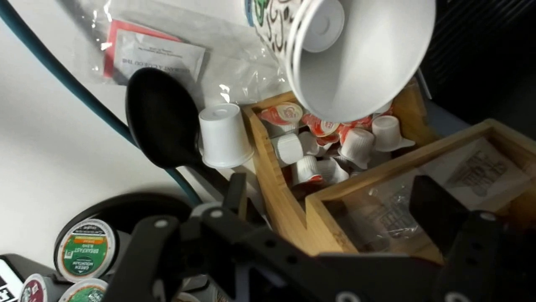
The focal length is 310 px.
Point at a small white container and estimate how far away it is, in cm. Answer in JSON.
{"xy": [226, 143], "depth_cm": 27.0}
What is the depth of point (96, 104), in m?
0.215
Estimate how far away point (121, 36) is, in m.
0.223
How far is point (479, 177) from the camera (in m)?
0.217
